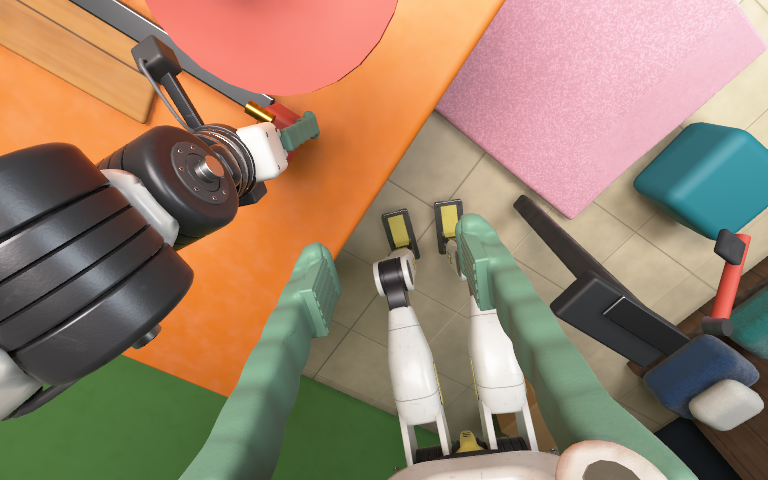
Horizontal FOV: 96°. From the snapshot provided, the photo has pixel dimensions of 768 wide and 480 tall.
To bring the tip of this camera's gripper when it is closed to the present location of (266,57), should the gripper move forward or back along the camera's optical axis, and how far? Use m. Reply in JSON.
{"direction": "forward", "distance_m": 0.052}

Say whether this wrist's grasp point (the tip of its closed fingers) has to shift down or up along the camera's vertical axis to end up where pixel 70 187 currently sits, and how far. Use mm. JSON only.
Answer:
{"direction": "up", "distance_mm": 31}

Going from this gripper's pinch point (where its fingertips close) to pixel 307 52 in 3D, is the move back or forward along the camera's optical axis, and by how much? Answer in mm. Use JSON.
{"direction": "forward", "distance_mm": 50}

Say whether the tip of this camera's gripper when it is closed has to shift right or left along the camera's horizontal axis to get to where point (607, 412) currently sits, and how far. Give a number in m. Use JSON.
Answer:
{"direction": "right", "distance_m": 0.040}

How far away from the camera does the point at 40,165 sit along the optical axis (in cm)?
13.3

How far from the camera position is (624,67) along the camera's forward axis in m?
1.041

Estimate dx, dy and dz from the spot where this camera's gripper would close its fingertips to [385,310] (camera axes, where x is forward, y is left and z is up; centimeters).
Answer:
(138.1, -0.1, -30.9)

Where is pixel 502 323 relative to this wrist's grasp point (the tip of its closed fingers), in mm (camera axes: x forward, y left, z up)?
(-51, -37, -21)

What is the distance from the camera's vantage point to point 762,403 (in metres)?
1.322

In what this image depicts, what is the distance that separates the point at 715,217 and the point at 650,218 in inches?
9.51

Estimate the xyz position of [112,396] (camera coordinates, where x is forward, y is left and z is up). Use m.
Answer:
(1.226, 0.967, -0.557)

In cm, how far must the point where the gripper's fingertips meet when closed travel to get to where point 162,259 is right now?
11.3

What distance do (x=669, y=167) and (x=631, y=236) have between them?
33.1 centimetres

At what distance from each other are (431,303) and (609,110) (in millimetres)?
968

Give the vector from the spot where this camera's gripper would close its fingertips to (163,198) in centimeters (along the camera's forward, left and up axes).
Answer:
(1.7, 13.0, 3.3)

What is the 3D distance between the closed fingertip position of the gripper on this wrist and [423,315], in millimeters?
1440

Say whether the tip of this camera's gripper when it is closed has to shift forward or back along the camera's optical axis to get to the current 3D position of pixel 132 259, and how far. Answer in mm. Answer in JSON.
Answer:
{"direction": "back", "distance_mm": 24}

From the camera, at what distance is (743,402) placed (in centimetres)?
130.0

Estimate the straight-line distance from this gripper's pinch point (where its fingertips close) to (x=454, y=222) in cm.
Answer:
117.0

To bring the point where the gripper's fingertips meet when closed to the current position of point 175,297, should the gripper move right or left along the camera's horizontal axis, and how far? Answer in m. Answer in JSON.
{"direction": "left", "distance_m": 0.105}
